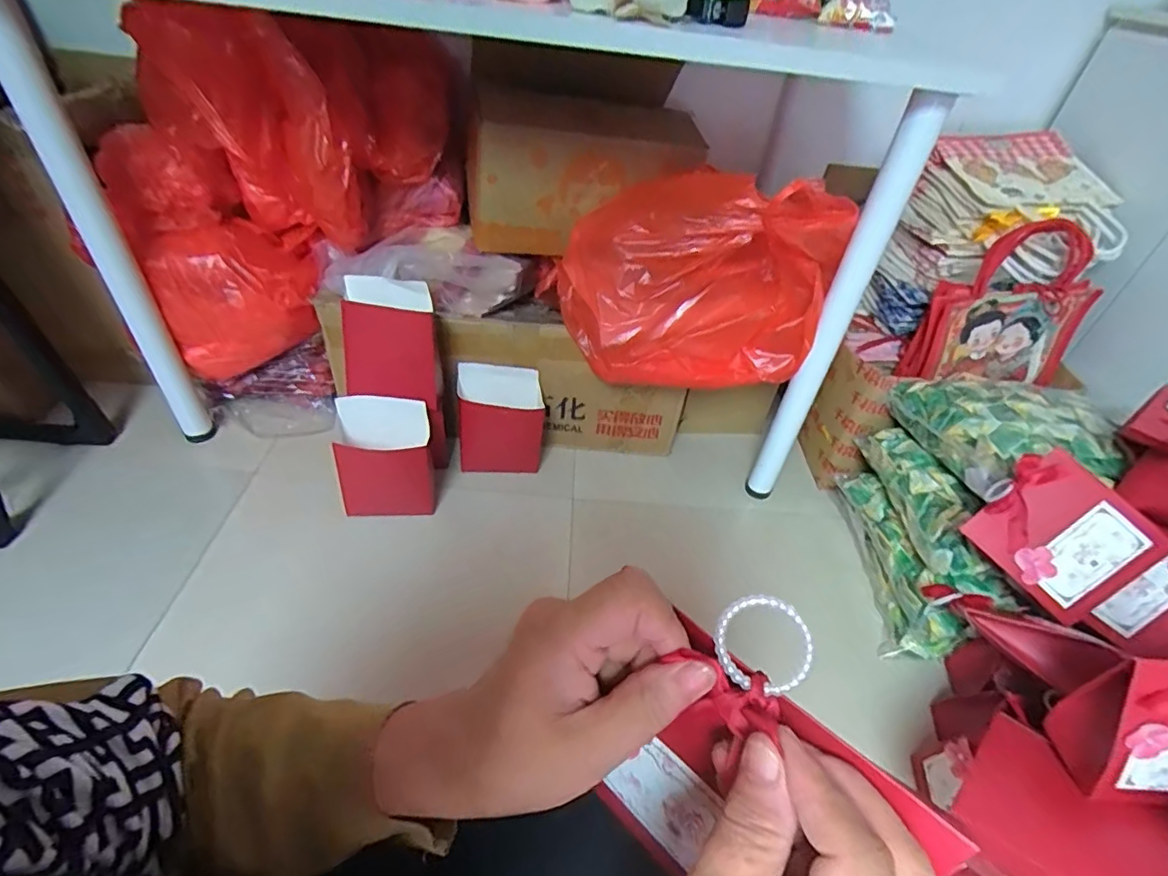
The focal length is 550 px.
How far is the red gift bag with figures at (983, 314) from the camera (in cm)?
95.0
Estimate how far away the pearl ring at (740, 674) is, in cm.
21.4
